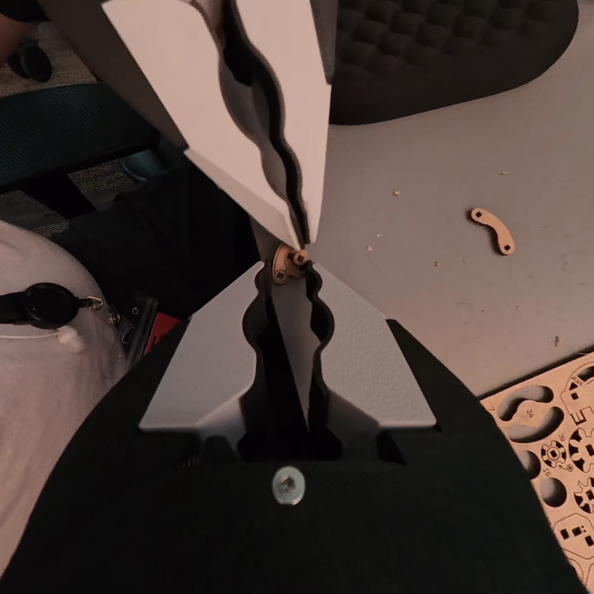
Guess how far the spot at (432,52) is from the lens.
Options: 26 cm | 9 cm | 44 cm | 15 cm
15 cm
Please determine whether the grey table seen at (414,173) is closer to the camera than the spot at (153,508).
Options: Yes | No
No
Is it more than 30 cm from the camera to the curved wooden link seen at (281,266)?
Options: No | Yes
No
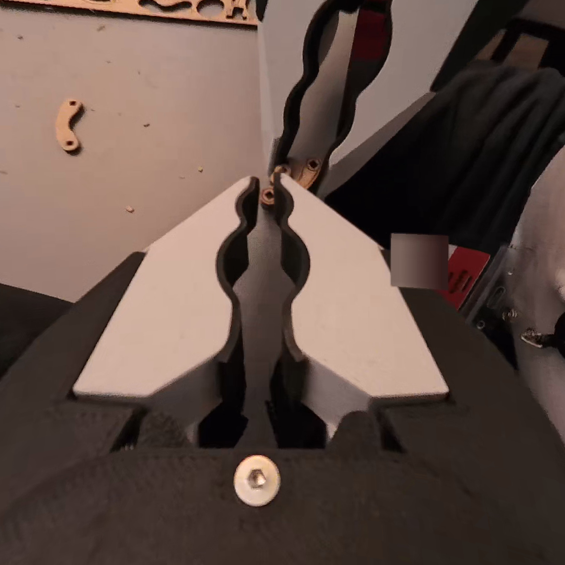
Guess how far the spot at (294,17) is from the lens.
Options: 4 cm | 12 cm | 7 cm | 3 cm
12 cm
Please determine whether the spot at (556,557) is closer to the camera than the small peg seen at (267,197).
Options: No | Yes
Yes
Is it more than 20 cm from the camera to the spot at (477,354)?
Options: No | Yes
No
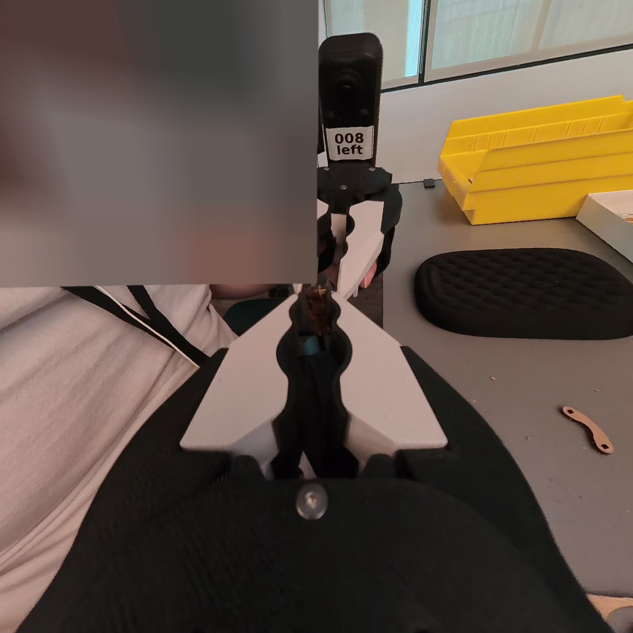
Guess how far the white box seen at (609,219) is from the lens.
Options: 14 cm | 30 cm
30 cm
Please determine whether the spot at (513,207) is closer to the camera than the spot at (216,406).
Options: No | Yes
No
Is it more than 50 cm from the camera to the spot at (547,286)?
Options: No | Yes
No
